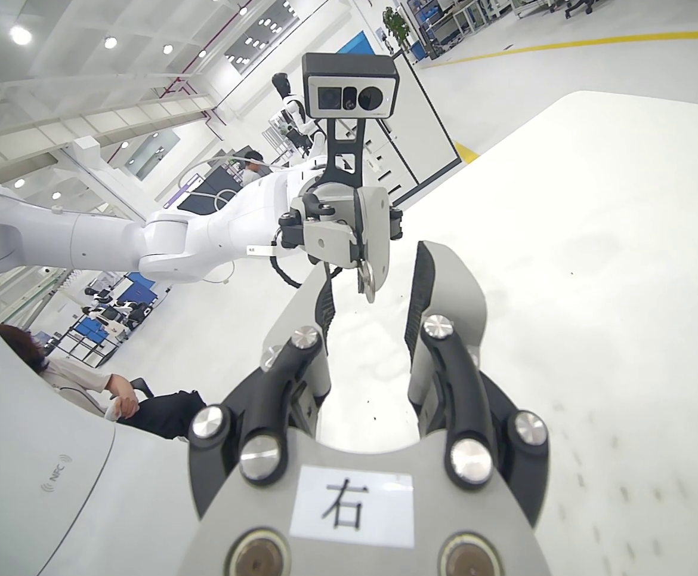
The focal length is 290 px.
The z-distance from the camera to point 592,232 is 28.5 centimetres.
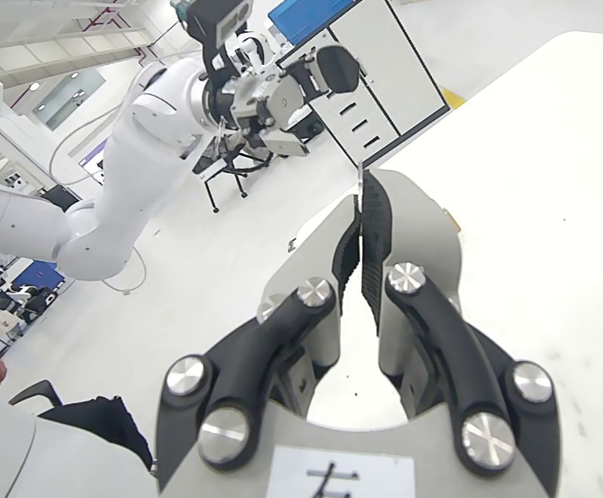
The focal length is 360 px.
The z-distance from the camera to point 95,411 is 118.7 centimetres.
